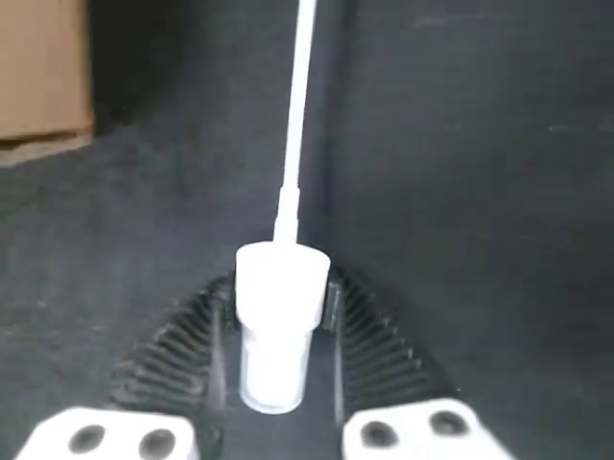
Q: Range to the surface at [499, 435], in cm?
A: roughly 14.2 cm
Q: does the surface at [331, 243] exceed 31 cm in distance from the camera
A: no
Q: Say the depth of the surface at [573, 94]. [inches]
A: roughly 4.4 in
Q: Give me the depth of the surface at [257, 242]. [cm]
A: roughly 12.8 cm
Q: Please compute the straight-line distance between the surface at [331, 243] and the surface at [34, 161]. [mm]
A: roughly 88 mm
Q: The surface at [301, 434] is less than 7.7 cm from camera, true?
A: no
